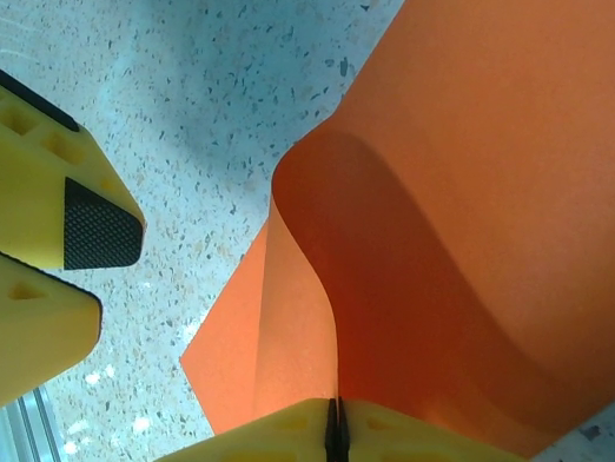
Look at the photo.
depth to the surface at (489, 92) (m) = 0.10
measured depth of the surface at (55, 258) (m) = 0.13
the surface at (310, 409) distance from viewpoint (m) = 0.08
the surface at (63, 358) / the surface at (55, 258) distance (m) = 0.04
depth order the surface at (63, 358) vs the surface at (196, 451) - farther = surface at (63, 358)
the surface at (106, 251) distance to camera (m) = 0.13
